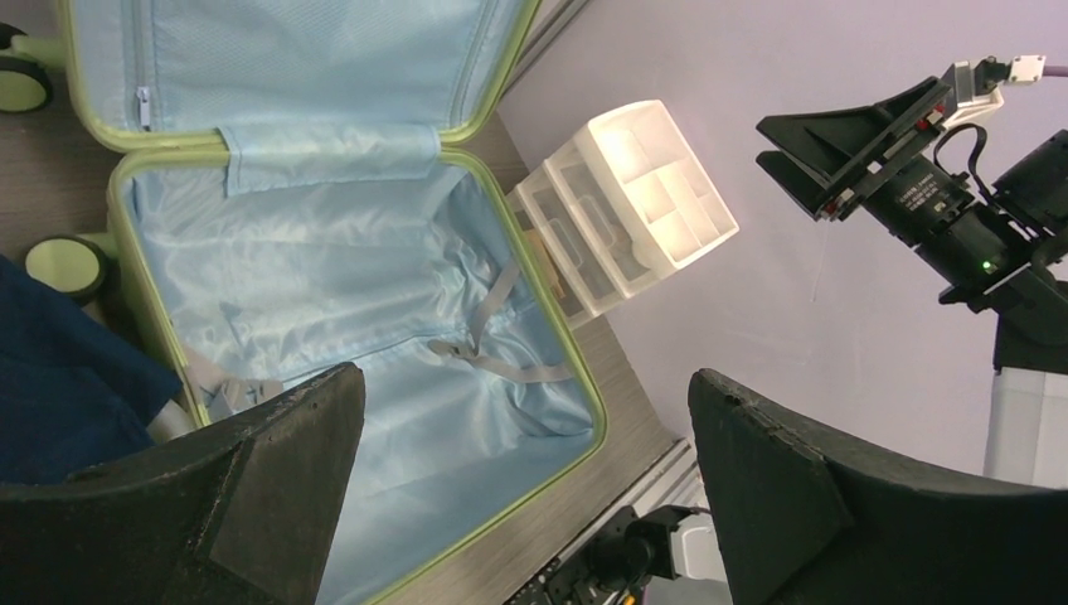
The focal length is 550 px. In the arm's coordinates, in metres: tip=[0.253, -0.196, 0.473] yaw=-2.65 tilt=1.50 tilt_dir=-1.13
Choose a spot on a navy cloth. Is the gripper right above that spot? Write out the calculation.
Navy cloth: pixel (87, 391)
Going straight down, the gripper lands at: (193, 574)
Gap right in the picture ≈ -0.114 m
Gap up in the picture ≈ 0.090 m
Picture right, in the arm's axes = (cos(yaw), sin(yaw)) = (cos(-2.65), sin(-2.65)) = (-0.882, -0.472)
Picture up, in the arm's axes = (-sin(yaw), cos(yaw)) = (0.472, -0.882)
Move = gap right × picture right + gap up × picture up = -0.114 × (-0.882, -0.472) + 0.090 × (0.472, -0.882) = (0.143, -0.026) m
New position = tip + move = (0.253, -0.196) + (0.143, -0.026) = (0.396, -0.222) m
Length of the move = √(0.143² + (-0.026)²) = 0.145 m
Lined up (within 0.02 m)? 0.145 ≥ 0.02, so no
